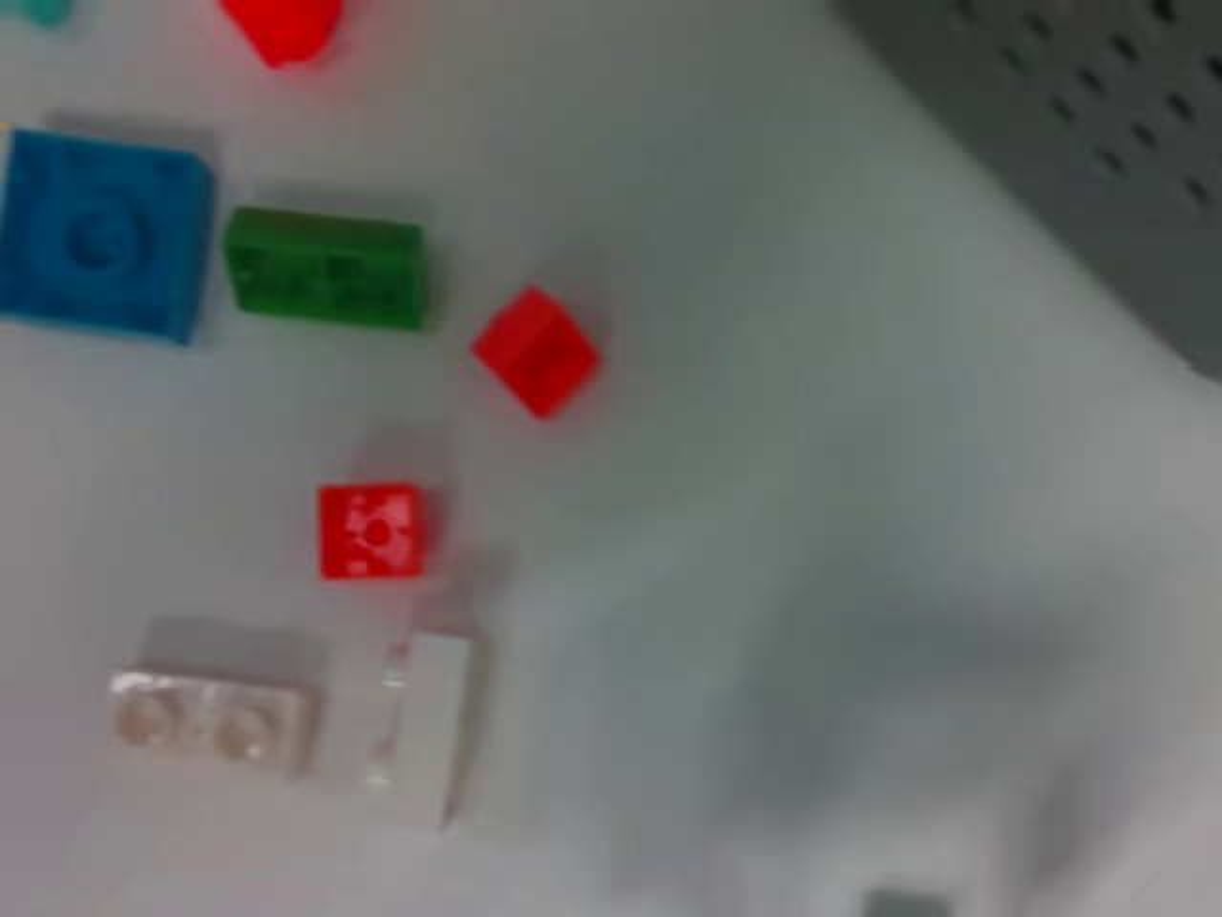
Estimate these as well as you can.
Question: Please tell me how long the green block at pixel (298, 266) is. Use m.
Answer: 0.033 m

Question: open gripper how much for the green block at pixel (298, 266), in m?
Answer: 0.017 m

Question: Judging from the image, how far is the blue block at pixel (107, 220) from the green block at pixel (298, 266), in m?
Answer: 0.033 m

Question: How far is the green block at pixel (298, 266) from where the picture was taken, in m?
Answer: 0.196 m

